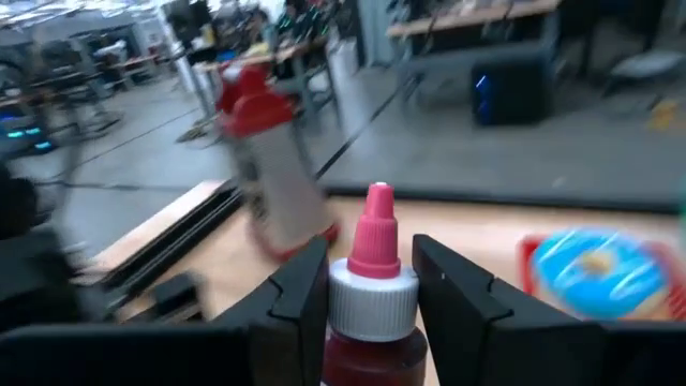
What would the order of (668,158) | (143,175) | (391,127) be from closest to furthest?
1. (668,158)
2. (391,127)
3. (143,175)

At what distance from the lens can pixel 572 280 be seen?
251mm

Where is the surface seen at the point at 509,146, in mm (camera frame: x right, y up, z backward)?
(1177, 308, -2428)

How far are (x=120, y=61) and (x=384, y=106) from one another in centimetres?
425.2

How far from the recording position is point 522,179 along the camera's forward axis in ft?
6.712

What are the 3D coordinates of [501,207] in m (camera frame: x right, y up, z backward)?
(0.225, -0.024, -0.489)

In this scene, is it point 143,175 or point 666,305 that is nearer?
point 666,305

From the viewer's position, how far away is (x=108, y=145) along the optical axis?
4741 millimetres

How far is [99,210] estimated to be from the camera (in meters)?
3.011

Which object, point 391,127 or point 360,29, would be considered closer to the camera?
point 391,127

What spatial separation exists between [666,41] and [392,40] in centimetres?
288.9

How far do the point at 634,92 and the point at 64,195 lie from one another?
5241 millimetres

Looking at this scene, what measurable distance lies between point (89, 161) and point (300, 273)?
5.260m

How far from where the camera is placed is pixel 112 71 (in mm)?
5324

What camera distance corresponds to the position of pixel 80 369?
36 millimetres

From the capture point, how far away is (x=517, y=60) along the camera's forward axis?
248.4 centimetres

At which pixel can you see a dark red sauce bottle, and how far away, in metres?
(370, 312), 0.087 metres

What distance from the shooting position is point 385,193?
0.097 metres
